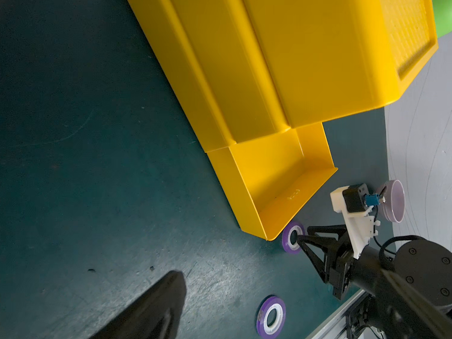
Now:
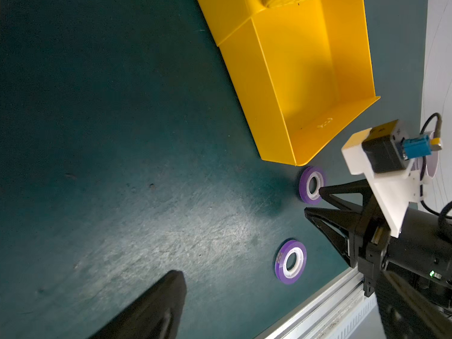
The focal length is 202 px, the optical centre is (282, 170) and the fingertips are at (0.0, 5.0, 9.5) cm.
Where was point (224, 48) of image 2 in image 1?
[210, 155]
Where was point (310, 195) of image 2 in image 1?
[292, 246]
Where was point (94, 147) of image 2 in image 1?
[110, 244]
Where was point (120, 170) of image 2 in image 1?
[128, 259]
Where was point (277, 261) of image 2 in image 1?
[258, 319]
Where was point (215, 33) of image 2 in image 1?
[203, 145]
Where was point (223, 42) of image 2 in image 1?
[209, 152]
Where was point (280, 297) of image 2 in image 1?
out of view
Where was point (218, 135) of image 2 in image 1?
[205, 217]
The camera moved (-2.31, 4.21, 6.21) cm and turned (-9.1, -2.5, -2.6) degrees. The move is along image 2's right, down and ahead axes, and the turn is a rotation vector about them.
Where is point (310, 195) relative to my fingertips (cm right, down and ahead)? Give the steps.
In image 1: (292, 246)
Lens distortion: small, but non-square pixels can throw off triangulation
Depth ≈ 28.7 cm
Right of the camera ≈ 4.1 cm
Down from the camera ≈ 3.4 cm
Offset = (right, down, depth) - fingertips = (4.1, 3.4, 28.7) - (0.0, 5.0, 9.5) = (4.1, -1.6, 19.2) cm
Between the fingers? no
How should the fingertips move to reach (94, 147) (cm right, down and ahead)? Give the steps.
In image 1: (110, 244)
Lens distortion: small, but non-square pixels can throw off triangulation
Depth ≈ 13.9 cm
Right of the camera = (x - centre x) · depth / focal length = (94 - 282) · 13.9 / 202 = -12.9 cm
Down from the camera = (y - centre y) · depth / focal length = (147 - 170) · 13.9 / 202 = -1.6 cm
Offset = (right, down, depth) - fingertips = (-12.9, -1.6, 13.9) - (0.0, 5.0, 9.5) = (-12.9, -6.6, 4.4) cm
Between the fingers? no
